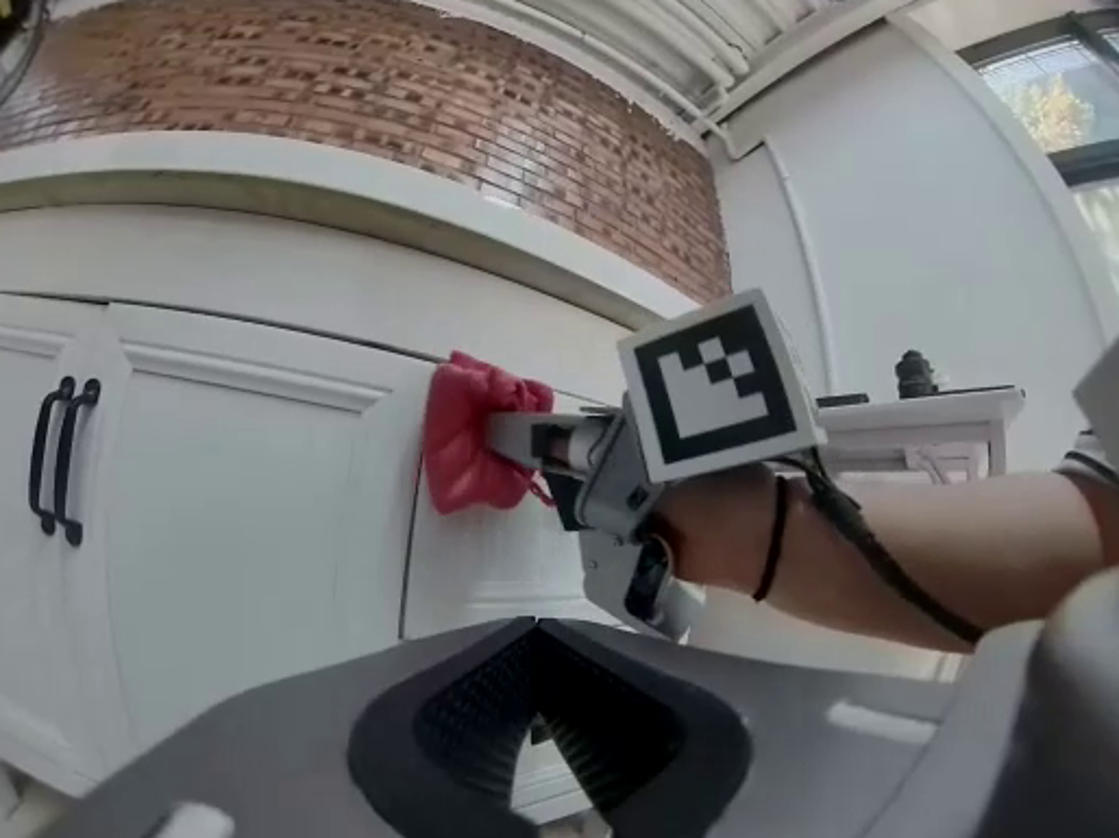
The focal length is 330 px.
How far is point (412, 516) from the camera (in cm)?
23.5
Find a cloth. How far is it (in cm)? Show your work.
Position in the image: (469, 436)
Endpoints: (486, 507), (489, 365)
Span in the image = sqrt((489 - 486)^2 + (507 - 365)^2) = 142 px
Actual span: about 10.0 cm
Distance from the camera = focal length * actual span / span in the image = 330 * 10.0 / 142 = 23.2 cm
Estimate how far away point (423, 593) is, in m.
0.235
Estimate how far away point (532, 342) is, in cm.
28.0
